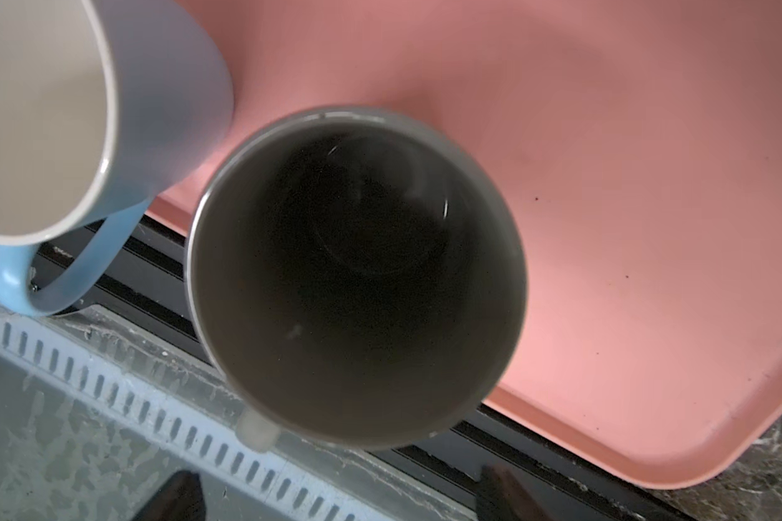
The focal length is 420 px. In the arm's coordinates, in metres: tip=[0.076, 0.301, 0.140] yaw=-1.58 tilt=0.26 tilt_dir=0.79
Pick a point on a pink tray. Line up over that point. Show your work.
Pink tray: pixel (673, 50)
Where the gripper would land: (351, 435)
Offset right in the image: about 0.113 m
Offset up in the image: about 0.101 m
Image right, in the arm's axes = (cos(yaw), sin(yaw)) = (cos(-1.58), sin(-1.58)) = (-0.009, -1.000)
Image up, in the arm's axes = (-sin(yaw), cos(yaw)) = (1.000, -0.009)
Move = offset right * image right + offset up * image up = 0.113 * (-0.009, -1.000) + 0.101 * (1.000, -0.009) = (0.100, -0.114) m
Target = tip + move = (0.076, 0.301) + (0.100, -0.114) = (0.176, 0.187) m
Length of the move = sqrt(0.100^2 + (-0.114)^2) = 0.152 m
Lined up to begin with (within 0.02 m)? 0.152 >= 0.02, so no
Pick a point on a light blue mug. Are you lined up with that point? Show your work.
Light blue mug: pixel (37, 85)
Where the gripper would land: (351, 435)
Offset right in the image: about -0.121 m
Offset up in the image: about 0.087 m
Image right, in the arm's axes = (cos(yaw), sin(yaw)) = (cos(-1.58), sin(-1.58)) = (-0.009, -1.000)
Image up, in the arm's axes = (-sin(yaw), cos(yaw)) = (1.000, -0.009)
Move = offset right * image right + offset up * image up = -0.121 * (-0.009, -1.000) + 0.087 * (1.000, -0.009) = (0.088, 0.120) m
Target = tip + move = (0.076, 0.301) + (0.088, 0.120) = (0.164, 0.421) m
Length of the move = sqrt(0.088^2 + 0.120^2) = 0.149 m
Lined up (within 0.02 m)? 0.149 >= 0.02, so no
